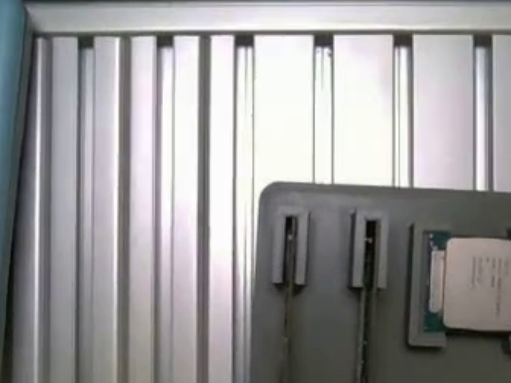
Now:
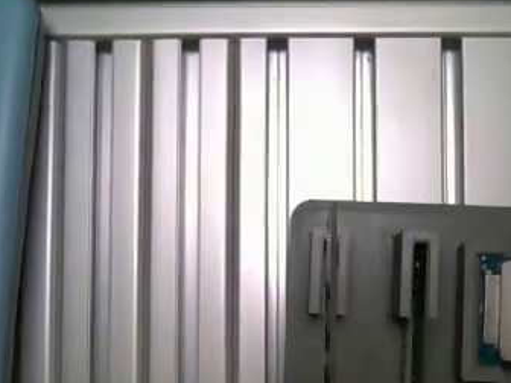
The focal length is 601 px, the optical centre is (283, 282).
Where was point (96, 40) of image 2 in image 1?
[79, 36]
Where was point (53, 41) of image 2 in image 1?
[40, 38]
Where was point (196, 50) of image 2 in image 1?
[171, 46]
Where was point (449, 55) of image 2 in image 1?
[401, 50]
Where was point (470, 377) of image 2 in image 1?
[417, 342]
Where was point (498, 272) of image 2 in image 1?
[443, 248]
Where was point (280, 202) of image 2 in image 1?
[247, 184]
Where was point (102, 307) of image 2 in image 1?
[86, 280]
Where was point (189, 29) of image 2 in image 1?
[163, 27]
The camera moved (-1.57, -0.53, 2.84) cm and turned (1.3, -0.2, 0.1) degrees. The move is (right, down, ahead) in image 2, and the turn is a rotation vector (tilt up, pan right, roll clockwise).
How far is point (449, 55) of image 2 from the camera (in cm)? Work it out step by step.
In image 1: (401, 50)
Lens distortion: small
With the camera's turn undone = (401, 50) rotated by (-1.3, 0.2, -0.1) degrees = (402, 65)
Disparity in x = 402 - 449 = -47 px
Pixels from centre = 402 - 283 = 119 px
Depth = (focal length * move right - pixels from centre * move ahead) / disparity = (601 * (-1.57) - 119 * 2.84) / (-47) = (-943.57 - 337.96) / (-47) = -1281.53 / (-47) = 27.3 cm
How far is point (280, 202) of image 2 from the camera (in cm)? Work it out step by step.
In image 1: (247, 184)
Lens distortion: small
With the camera's turn undone = (247, 184) rotated by (-1.3, 0.2, -0.1) degrees = (249, 198)
Disparity in x = 249 - 280 = -31 px
Pixels from centre = 249 - 283 = -34 px
Depth = (focal length * move right - pixels from centre * move ahead) / disparity = (601 * (-1.57) - (-34) * 2.84) / (-31) = (-943.57 - (-96.56)) / (-31) = -847.01 / (-31) = 27.3 cm
